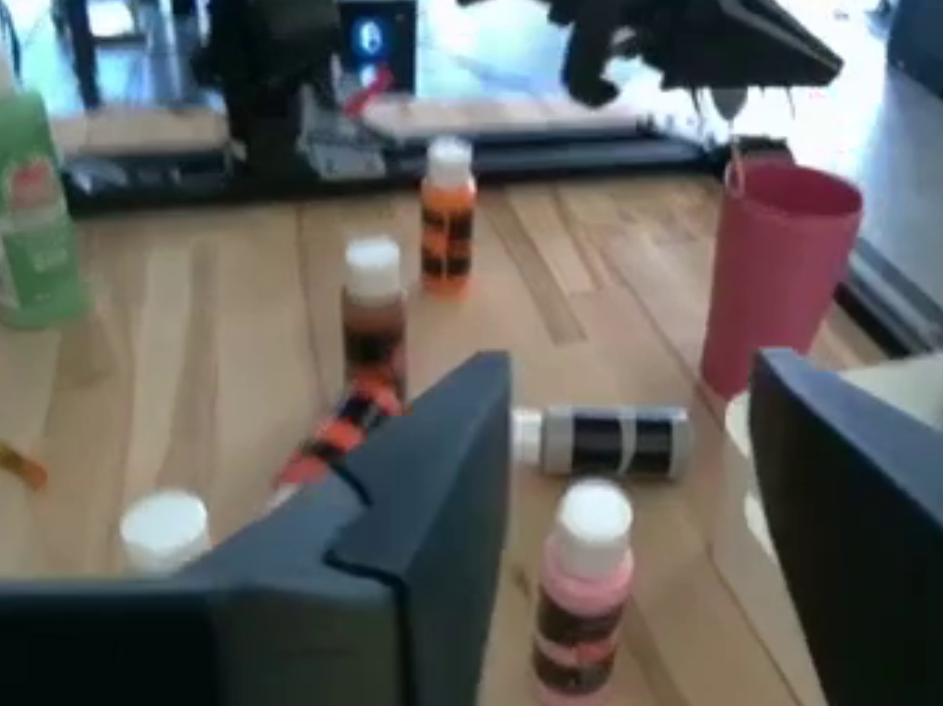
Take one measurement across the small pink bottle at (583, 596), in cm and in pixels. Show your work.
Real size: about 3.1 cm
Opposite edges: (539, 591), (622, 602)
Apparent size = sqrt((622 - 539)^2 + (602 - 591)^2) = 84 px
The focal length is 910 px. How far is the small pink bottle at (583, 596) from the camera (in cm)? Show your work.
Depth = focal length * real size / apparent size = 910 * 3.1 / 84 = 33.6 cm
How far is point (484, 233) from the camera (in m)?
0.672
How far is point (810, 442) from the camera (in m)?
0.090
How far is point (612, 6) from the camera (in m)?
0.382
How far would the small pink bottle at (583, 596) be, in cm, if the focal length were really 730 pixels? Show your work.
Depth = focal length * real size / apparent size = 730 * 3.1 / 84 = 26.9 cm
